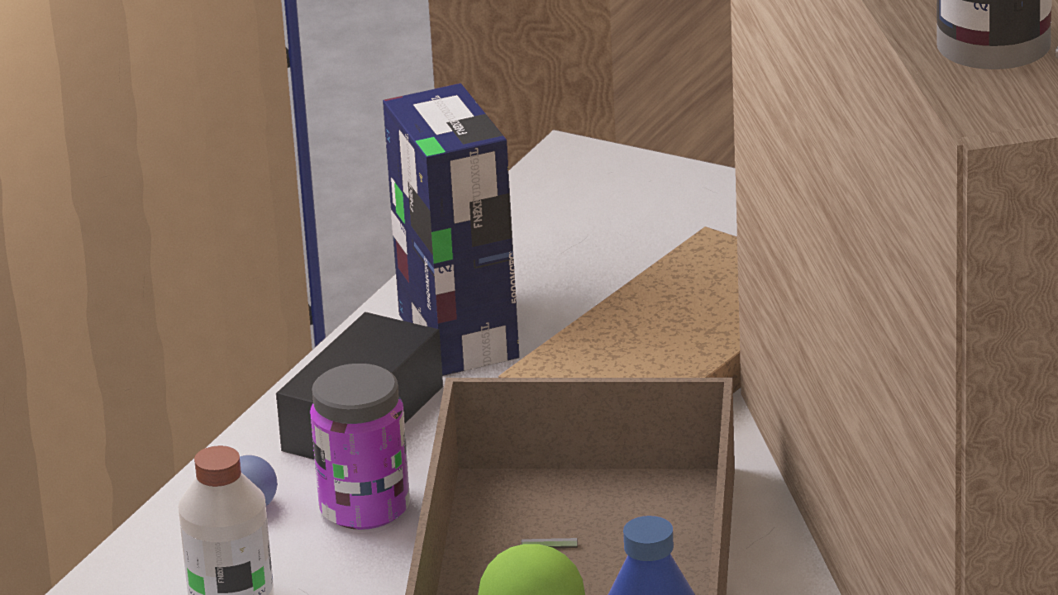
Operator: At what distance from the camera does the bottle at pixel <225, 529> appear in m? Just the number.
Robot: 2.67
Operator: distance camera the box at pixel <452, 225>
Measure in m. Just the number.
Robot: 2.92
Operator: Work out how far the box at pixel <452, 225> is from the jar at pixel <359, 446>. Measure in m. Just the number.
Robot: 0.23
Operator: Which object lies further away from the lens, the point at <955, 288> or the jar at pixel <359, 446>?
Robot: jar at pixel <359, 446>
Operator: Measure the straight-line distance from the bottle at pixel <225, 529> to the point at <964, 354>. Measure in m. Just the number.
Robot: 0.58
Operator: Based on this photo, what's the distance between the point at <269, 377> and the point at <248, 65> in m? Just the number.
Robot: 0.30
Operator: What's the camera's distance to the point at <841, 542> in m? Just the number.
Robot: 2.69
